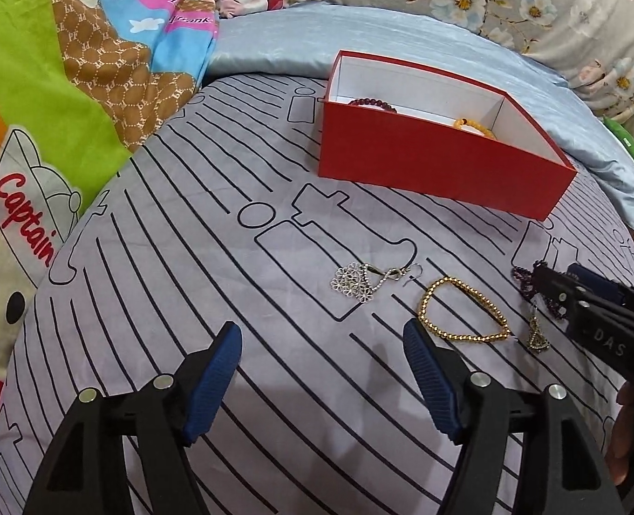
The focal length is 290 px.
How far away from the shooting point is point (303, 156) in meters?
0.240

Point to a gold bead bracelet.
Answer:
(462, 313)

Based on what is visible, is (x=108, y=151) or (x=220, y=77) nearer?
(x=108, y=151)

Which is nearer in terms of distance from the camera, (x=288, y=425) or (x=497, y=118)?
(x=288, y=425)

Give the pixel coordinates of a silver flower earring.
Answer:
(359, 282)

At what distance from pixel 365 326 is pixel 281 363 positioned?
5.0 cm

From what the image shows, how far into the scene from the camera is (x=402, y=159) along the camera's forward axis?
0.198m

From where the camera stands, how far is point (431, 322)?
15.3cm

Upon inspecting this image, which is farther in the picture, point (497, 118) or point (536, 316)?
point (497, 118)

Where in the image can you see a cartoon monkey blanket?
[40, 84]

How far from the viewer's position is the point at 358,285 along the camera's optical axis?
0.169 meters

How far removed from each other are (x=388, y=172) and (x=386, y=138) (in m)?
0.031

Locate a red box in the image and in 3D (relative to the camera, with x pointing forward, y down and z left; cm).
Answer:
(432, 164), at (19.6, -7.0, -8.7)

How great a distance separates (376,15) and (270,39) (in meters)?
0.620

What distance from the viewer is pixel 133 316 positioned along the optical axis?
14.3 centimetres

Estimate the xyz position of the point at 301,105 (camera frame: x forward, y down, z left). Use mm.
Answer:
(303, -179, 19)

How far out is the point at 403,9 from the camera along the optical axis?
75.4 centimetres

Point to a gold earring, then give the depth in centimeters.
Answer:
[537,338], 15.0 centimeters

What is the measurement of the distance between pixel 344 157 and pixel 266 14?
78.0 cm

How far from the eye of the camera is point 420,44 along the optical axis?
50.1cm

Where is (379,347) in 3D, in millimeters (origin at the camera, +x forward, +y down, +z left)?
(147, 49, -34)

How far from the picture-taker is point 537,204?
204 mm
